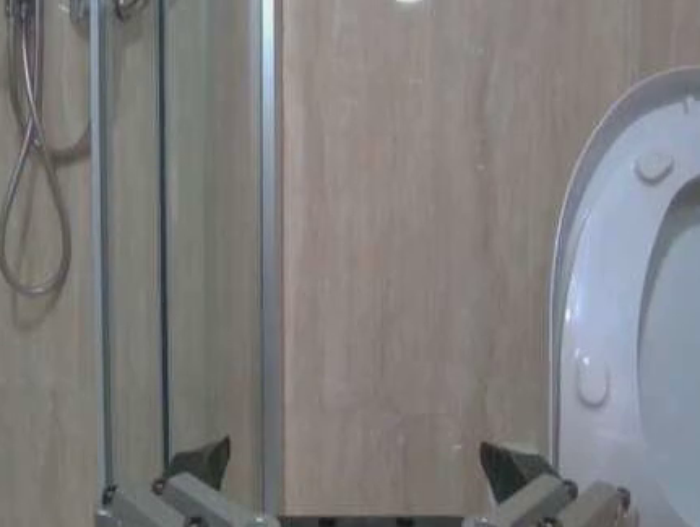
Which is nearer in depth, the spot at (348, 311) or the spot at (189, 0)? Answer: The spot at (189, 0)
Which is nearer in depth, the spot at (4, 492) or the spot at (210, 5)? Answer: The spot at (210, 5)
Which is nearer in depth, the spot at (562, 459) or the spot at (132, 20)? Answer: The spot at (562, 459)
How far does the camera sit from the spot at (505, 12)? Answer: 36.2 in
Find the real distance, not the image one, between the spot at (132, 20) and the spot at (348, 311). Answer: 19.5 in
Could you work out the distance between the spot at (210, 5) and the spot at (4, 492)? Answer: 31.9 in
